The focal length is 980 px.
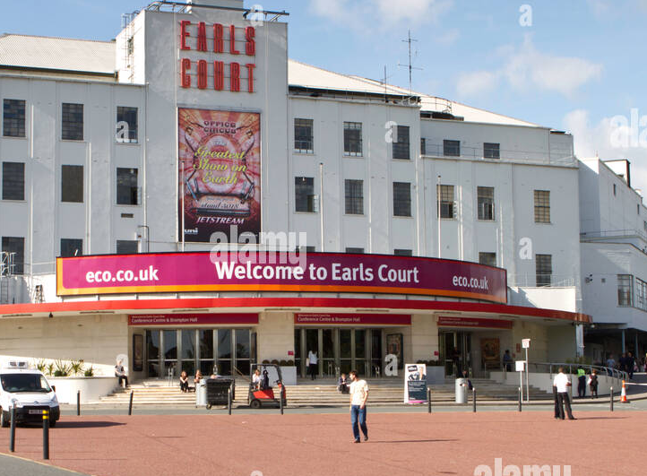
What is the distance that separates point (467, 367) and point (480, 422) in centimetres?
2046

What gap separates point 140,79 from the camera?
54.0 m

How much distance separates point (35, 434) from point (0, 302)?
22041mm

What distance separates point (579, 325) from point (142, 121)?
27.1 meters

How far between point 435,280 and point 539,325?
12250 millimetres

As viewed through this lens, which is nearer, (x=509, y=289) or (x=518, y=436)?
(x=518, y=436)

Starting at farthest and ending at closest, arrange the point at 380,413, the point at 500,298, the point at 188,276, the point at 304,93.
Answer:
the point at 304,93, the point at 500,298, the point at 188,276, the point at 380,413

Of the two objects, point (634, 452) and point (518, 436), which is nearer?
point (634, 452)

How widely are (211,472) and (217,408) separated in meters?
18.4

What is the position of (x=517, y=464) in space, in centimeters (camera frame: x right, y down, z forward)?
(355, 416, 1812)

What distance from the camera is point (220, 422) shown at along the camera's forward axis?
28.9 meters

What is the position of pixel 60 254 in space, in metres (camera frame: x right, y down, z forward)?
(-13.89, 0.84, 51.22)

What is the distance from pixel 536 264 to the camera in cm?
6100

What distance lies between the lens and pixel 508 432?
25734 mm

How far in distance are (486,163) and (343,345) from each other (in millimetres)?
19935

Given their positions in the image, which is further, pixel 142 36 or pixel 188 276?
pixel 142 36

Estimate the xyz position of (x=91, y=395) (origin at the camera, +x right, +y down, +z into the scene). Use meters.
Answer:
(-9.37, 6.37, 39.05)

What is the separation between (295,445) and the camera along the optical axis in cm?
2179

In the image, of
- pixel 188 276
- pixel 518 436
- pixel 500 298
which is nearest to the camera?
pixel 518 436

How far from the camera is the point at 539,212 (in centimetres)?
6159

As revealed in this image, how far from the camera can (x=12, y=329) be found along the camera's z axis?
1726 inches

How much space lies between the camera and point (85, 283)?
1655 inches

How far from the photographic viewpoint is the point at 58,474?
16.3m
